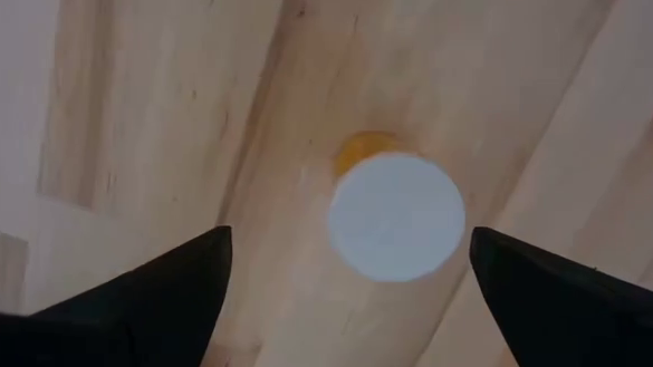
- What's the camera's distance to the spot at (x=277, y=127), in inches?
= 6.9
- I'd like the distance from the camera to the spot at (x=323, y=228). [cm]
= 19.3
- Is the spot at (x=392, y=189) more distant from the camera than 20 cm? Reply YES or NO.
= NO
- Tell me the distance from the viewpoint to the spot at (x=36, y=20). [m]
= 0.159
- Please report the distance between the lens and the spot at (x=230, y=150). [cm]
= 17.9
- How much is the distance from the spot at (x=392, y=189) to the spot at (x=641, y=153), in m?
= 0.156
